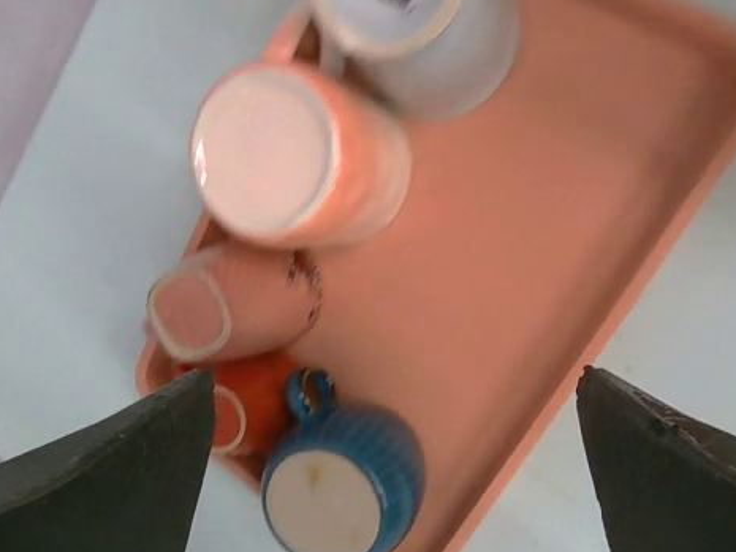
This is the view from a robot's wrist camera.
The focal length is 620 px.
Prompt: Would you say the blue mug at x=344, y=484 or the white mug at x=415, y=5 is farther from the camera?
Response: The blue mug is further away.

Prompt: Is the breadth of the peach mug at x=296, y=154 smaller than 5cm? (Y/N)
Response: N

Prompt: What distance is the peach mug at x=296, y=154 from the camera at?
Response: 26.3cm, roughly.

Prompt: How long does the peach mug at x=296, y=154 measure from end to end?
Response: Maybe 11.2cm.

